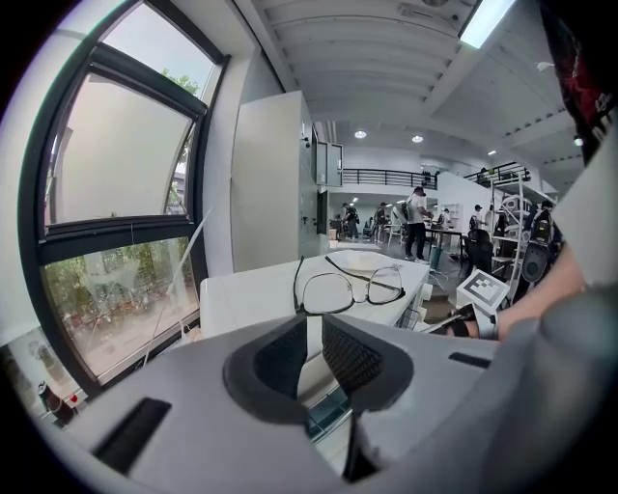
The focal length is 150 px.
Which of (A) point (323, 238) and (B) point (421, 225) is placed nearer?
(A) point (323, 238)

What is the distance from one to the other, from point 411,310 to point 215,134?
1295 mm

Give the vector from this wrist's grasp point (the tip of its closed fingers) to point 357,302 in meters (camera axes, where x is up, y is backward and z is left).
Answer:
(-0.016, -0.050, -0.046)

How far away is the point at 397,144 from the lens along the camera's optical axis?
4430 mm

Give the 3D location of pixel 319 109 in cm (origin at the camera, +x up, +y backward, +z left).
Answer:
(195.5, -167.5, -11.5)

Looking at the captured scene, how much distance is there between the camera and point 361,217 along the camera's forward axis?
17.641 feet

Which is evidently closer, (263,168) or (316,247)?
(263,168)

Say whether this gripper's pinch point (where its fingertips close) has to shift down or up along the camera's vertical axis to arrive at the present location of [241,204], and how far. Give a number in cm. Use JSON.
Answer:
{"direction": "up", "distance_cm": 27.4}

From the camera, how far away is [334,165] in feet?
4.039

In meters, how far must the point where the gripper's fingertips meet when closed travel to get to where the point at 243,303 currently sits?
0.104

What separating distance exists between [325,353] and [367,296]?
0.094 m

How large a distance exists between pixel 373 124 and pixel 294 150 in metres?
5.938

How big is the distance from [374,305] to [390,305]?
0.068ft

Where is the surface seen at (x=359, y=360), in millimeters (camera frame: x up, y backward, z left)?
(-61, -62, -25)

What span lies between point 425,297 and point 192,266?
1.239m

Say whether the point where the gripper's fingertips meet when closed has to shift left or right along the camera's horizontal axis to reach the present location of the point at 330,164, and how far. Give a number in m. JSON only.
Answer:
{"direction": "right", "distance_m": 0.168}

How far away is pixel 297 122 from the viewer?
63.2 cm

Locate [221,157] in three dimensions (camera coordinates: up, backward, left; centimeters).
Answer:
(52.9, -73.9, 55.2)

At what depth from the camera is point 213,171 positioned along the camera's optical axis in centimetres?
76.2

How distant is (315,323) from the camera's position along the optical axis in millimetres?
136

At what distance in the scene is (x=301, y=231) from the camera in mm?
779

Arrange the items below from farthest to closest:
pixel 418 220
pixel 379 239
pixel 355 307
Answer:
pixel 379 239
pixel 418 220
pixel 355 307

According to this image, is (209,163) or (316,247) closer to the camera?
(209,163)

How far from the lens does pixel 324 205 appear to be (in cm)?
131.1

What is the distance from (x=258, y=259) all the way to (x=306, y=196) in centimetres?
46.6

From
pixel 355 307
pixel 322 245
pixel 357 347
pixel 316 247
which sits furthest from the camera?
pixel 322 245

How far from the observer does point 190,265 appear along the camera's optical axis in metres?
0.858
